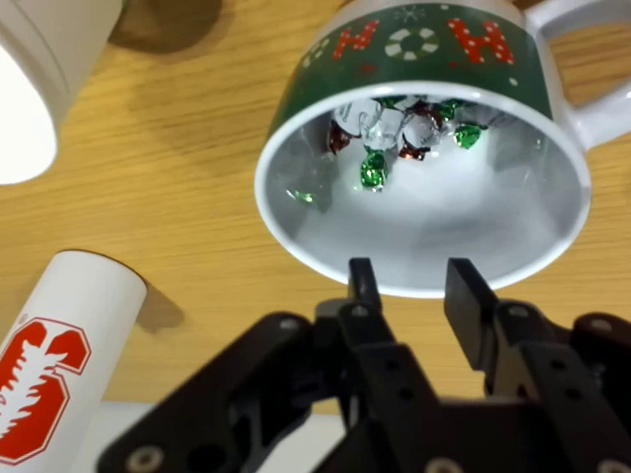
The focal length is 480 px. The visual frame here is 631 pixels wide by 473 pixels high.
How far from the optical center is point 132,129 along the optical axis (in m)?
0.296

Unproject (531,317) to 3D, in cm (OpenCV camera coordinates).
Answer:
(5.6, 2.1, 12.4)

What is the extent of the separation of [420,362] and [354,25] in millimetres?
419

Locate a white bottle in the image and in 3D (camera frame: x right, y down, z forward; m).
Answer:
(37, 368), at (-0.214, 0.102, 0.375)

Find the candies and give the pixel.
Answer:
(402, 132)

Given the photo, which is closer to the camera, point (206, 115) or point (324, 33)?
point (324, 33)

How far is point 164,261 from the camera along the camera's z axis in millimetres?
426

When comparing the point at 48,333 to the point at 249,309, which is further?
the point at 249,309

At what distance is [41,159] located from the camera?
0.527ft

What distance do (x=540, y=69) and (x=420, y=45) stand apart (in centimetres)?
4.1

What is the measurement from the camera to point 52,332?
39.2cm

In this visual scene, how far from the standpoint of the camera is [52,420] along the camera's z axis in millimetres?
364

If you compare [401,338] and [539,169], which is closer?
[539,169]

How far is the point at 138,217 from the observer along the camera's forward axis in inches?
14.82

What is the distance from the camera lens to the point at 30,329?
39.2cm

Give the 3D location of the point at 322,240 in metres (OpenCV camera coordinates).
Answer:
(0.003, 0.002, 0.224)

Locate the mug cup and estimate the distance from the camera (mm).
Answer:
(409, 73), 136 mm

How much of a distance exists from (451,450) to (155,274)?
1.351ft

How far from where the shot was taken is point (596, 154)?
0.250 m

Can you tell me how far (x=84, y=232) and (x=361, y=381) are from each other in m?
0.377
